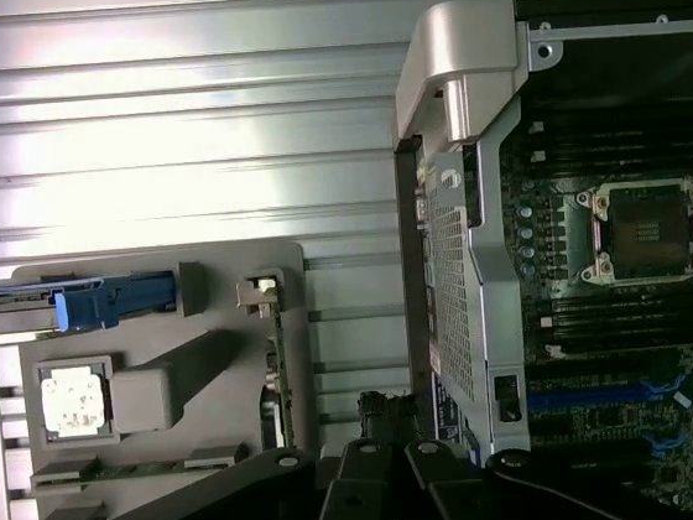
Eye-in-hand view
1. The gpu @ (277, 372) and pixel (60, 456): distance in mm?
roughly 202 mm
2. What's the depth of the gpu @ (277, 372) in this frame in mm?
roughly 300 mm
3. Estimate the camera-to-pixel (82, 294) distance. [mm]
roughly 217 mm
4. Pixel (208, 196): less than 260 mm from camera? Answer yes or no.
no
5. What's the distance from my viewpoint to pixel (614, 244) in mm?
roughly 347 mm
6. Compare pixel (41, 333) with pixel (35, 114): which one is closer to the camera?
pixel (41, 333)
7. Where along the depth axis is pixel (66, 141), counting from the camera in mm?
roughly 375 mm
